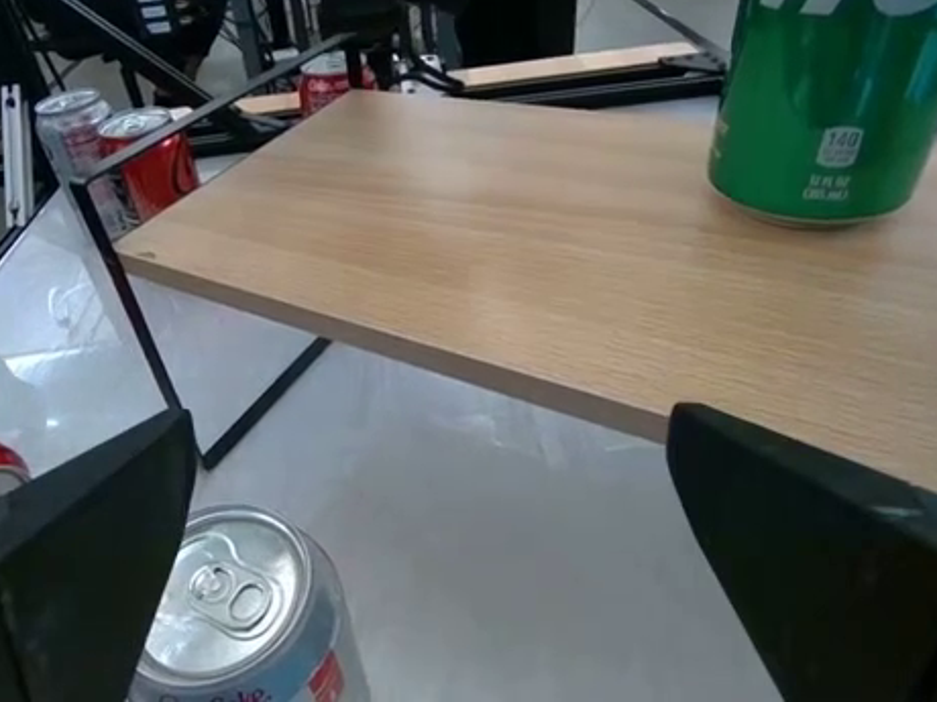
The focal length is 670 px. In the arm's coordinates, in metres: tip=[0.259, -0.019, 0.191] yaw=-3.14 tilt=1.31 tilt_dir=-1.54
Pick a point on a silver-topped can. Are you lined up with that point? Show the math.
Silver-topped can: at (235, 611)
Spot straight below the gripper: (452, 621)
Gap right in the picture ≈ -0.056 m
Gap up in the picture ≈ 0.021 m
Picture right, in the arm's axes = (cos(yaw), sin(yaw)) = (cos(-3.14), sin(-3.14)) = (-1.000, -0.002)
Picture up, in the arm's axes = (-sin(yaw), cos(yaw)) = (0.002, -1.000)
Move = gap right × picture right + gap up × picture up = -0.056 × (-1.000, -0.002) + 0.021 × (0.002, -1.000) = (0.056, -0.021) m
Goal = tip + move = (0.259, -0.019) + (0.056, -0.021) = (0.315, -0.040) m
Length of the move = √(0.056² + (-0.021)²) = 0.060 m
Lined up (within 0.02 m)? 0.060 ≥ 0.02, so no
